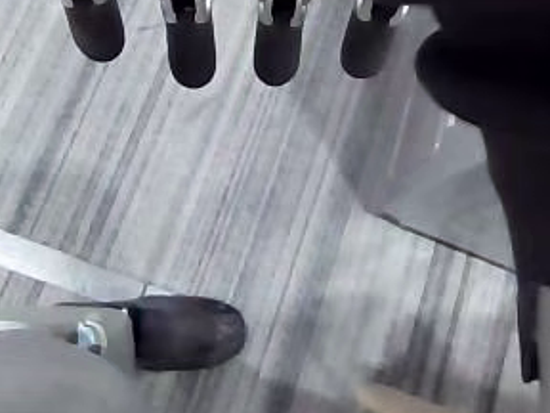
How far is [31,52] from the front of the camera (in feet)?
1.947

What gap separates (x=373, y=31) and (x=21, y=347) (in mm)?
183

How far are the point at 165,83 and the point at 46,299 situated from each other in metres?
0.238

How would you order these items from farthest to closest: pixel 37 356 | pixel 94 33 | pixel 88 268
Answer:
pixel 88 268
pixel 37 356
pixel 94 33

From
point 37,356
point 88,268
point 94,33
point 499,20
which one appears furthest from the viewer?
point 88,268

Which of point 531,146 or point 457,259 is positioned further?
point 457,259

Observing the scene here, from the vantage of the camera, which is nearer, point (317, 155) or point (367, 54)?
point (367, 54)

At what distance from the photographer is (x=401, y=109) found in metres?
0.618

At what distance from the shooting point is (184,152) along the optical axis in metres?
0.588

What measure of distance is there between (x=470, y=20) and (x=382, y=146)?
560mm

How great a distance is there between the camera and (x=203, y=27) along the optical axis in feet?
0.548

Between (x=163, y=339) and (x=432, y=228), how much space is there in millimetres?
283

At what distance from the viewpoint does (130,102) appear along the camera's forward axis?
59.2cm

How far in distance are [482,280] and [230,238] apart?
0.266m

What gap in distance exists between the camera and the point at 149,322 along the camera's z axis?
0.530 metres

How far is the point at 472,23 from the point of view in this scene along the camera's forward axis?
0.060 meters

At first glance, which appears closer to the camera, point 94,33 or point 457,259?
point 94,33

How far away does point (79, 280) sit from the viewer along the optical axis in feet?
1.837

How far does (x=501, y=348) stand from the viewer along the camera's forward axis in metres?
0.589

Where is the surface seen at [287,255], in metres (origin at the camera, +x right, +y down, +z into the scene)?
(0.013, 0.048, 0.582)

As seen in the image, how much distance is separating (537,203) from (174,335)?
48.9 cm

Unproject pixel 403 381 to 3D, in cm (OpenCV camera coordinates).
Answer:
(12.8, 17.1, 57.6)

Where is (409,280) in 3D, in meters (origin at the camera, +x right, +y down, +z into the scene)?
(0.139, 0.074, 0.591)
